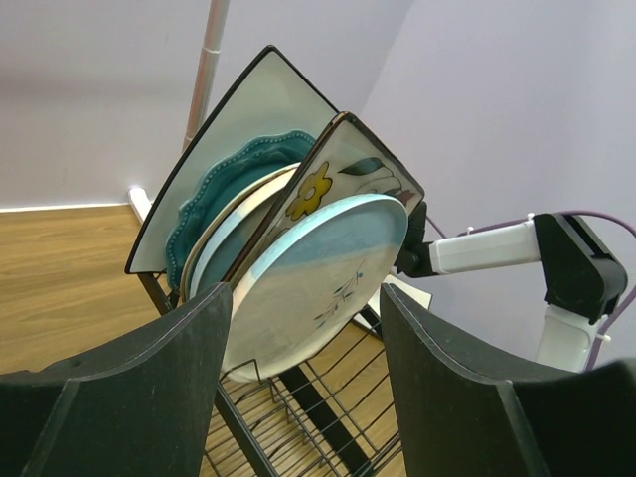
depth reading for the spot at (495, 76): 796mm
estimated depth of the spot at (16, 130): 585mm
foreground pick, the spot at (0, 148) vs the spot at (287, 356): the spot at (287, 356)
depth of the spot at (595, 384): 38mm
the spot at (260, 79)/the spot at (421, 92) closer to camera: the spot at (260, 79)
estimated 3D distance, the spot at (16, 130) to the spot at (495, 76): 867mm
